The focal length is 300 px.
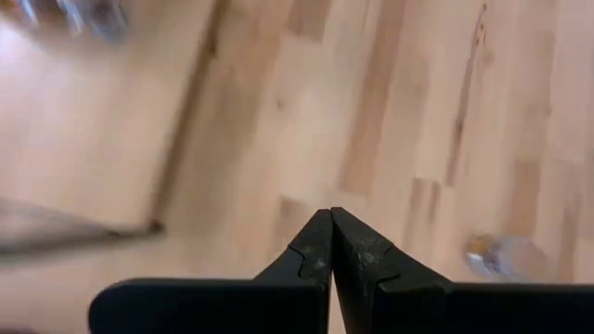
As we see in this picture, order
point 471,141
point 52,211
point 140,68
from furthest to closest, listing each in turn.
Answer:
point 471,141, point 140,68, point 52,211

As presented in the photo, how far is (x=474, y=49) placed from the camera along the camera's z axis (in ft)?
1.131

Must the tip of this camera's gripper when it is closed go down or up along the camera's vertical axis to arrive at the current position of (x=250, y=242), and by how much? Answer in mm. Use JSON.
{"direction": "down", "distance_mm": 54}

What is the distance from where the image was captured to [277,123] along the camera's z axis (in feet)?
1.057

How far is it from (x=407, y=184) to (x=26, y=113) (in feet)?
1.217

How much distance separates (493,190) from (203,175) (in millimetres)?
304

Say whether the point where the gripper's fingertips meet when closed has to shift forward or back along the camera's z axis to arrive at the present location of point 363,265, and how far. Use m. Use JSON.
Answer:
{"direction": "back", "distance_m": 0.044}

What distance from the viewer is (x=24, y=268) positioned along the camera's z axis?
0.291 m

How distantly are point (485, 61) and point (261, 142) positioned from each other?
0.895 ft

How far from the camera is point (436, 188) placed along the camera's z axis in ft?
1.030

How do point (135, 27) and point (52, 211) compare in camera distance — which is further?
point (135, 27)

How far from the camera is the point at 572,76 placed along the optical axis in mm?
341

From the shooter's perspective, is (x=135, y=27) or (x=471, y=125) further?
(x=471, y=125)

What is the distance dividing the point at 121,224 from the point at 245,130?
0.478 ft

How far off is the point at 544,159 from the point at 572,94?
0.286 feet

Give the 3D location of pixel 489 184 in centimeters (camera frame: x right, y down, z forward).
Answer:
(20.2, 1.6, 31.6)

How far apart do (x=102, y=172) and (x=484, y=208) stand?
0.372 metres

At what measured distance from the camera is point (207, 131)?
1.045 feet

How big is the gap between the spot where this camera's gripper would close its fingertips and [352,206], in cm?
20.5

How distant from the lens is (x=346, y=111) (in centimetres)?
32.7

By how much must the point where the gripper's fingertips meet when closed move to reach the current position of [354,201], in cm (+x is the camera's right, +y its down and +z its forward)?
(4.6, 1.4, 20.0)

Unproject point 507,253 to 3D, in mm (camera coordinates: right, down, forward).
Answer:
(182, 74, 261)

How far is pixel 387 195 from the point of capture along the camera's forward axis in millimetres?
311

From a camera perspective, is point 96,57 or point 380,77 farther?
point 380,77

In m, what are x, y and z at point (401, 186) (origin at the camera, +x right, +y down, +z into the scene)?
(0.107, 0.017, 0.314)

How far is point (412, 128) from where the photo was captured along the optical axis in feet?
1.067

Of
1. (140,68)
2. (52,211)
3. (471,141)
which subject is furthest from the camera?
(471,141)
